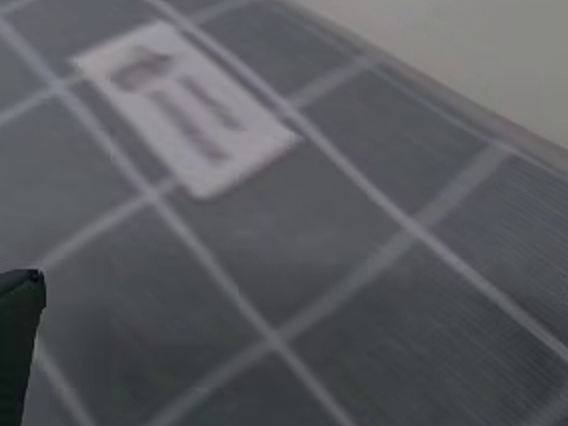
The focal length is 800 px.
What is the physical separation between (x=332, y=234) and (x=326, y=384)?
0.096 feet

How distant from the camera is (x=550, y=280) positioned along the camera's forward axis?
13.3 cm

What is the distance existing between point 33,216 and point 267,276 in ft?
0.16

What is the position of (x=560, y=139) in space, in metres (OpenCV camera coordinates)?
(0.054, -0.014, 0.159)

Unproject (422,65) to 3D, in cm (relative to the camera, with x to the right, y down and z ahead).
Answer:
(3.1, -3.3, 18.0)

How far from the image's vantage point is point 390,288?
5.37 inches

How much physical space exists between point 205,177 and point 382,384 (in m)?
0.05

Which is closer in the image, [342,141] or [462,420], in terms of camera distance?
[462,420]

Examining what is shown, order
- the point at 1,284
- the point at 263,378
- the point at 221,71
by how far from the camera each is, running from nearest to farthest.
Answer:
the point at 1,284
the point at 263,378
the point at 221,71

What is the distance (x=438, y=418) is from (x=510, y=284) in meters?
0.03

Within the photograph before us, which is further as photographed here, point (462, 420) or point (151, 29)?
point (151, 29)

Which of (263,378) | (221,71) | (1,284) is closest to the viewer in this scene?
(1,284)

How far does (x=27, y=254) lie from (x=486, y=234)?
0.08 meters

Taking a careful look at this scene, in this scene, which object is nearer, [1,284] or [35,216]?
[1,284]

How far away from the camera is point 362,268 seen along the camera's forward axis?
140mm

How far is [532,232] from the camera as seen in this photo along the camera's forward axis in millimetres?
140

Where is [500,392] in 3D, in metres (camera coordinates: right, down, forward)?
(0.033, 0.028, 0.123)

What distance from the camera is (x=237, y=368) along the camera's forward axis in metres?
0.13

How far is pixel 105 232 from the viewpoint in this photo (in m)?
0.15

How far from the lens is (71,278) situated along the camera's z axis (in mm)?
143

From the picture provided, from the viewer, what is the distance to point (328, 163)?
0.15 m

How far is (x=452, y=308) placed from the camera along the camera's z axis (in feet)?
0.43

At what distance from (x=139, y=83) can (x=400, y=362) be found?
8.5cm
